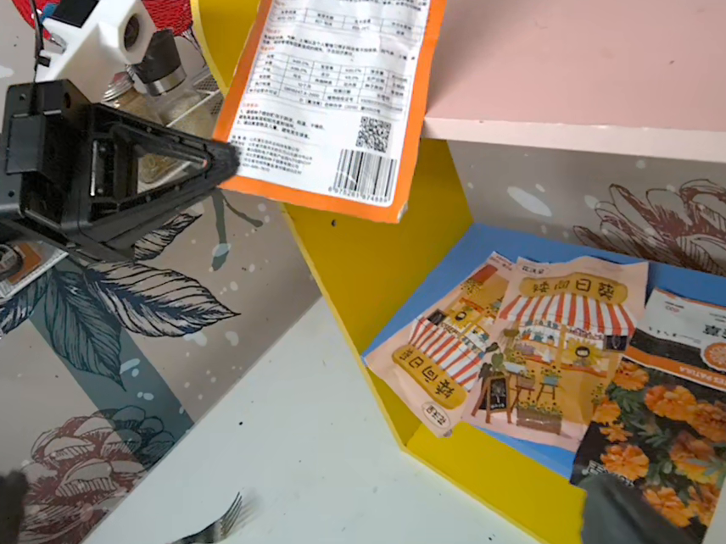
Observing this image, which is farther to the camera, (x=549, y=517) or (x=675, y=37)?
(x=549, y=517)

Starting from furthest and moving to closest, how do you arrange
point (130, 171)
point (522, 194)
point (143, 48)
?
point (522, 194), point (143, 48), point (130, 171)

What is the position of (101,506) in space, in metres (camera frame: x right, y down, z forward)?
(-0.365, 0.296, 0.806)

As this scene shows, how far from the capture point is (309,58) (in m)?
0.305

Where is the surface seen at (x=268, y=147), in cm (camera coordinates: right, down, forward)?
(-5.1, -6.2, 29.4)

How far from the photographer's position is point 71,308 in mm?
711

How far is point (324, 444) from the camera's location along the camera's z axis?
2.307 feet

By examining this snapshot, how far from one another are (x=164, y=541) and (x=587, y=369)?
0.500 metres

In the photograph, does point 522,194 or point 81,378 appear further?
point 522,194

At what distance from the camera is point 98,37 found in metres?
0.292

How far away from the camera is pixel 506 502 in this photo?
1.907ft

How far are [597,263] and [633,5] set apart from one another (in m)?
0.277

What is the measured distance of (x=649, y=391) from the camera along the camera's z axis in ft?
1.468

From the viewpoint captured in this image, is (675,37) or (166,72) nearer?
(675,37)

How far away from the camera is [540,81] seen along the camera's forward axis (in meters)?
0.273

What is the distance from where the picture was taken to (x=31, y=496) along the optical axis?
2.426 ft

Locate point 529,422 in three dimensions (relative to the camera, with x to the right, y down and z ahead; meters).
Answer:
(0.118, 0.098, 0.460)

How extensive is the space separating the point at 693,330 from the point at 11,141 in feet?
1.542

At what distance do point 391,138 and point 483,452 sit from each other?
412mm

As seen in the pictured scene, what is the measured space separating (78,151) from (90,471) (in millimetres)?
643

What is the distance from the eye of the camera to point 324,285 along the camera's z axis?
521 millimetres

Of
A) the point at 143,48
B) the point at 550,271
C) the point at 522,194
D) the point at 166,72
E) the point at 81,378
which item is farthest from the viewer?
the point at 522,194

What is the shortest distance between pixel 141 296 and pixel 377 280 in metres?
0.380
